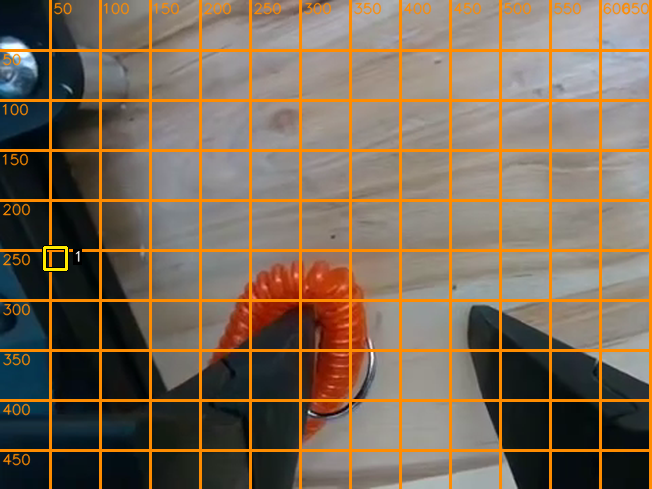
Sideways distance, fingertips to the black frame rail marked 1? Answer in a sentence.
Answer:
For the fingers to line up with the black frame rail marked 1, the hand should shift 7.3 centimetres left.
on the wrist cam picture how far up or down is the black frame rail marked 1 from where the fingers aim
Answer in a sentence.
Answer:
The up/down offset of the black frame rail marked 1 from the tool axis, in the end effector's frame, is 2.2 centimetres up.
